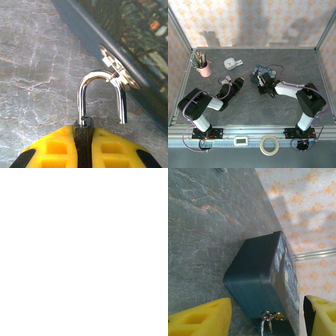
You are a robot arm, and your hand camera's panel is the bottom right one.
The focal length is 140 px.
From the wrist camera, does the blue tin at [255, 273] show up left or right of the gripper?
left
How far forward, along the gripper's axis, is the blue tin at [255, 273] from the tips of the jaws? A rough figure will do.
3 in
